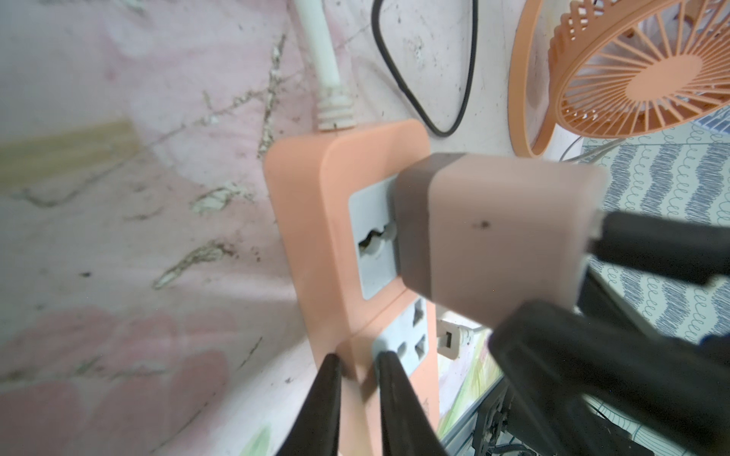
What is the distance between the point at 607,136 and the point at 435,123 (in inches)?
8.58

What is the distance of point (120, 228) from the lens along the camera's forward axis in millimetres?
61

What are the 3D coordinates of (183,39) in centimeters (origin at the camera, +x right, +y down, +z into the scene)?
(-4.4, -4.3, 6.3)

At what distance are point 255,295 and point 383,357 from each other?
49 mm

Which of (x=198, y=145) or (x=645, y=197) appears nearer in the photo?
(x=198, y=145)

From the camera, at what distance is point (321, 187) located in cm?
6.5

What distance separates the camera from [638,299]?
500 millimetres

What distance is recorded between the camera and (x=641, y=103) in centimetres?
20.8

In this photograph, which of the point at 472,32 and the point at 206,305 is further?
the point at 472,32

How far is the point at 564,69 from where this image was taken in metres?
0.202

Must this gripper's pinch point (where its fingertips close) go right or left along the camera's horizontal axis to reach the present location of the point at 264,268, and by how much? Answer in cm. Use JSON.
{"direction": "left", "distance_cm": 3.3}

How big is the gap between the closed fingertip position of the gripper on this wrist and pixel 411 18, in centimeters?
14.2

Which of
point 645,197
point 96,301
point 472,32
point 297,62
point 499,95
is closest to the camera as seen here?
point 96,301

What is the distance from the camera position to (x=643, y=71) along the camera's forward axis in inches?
7.27

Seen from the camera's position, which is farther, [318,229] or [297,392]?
[297,392]

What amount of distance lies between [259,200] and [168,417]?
0.217 feet

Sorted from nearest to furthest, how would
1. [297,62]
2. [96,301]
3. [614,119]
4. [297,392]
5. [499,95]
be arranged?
1. [96,301]
2. [297,62]
3. [297,392]
4. [499,95]
5. [614,119]

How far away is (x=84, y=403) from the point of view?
0.062 metres

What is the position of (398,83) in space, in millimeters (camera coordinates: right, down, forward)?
(18, -59, 115)

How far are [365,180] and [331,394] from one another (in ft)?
0.194

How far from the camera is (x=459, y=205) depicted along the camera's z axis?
6.5 cm

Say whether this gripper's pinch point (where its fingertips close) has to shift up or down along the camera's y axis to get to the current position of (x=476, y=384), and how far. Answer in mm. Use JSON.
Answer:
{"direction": "down", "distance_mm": 122}

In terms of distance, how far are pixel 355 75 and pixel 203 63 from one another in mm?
54

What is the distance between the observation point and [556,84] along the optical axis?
0.211 m

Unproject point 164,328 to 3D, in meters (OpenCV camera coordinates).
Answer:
(-0.054, 0.028, 0.071)

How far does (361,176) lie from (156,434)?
0.303 feet

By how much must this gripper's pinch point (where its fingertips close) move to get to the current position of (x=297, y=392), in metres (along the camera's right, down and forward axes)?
(-0.027, 0.017, 0.013)
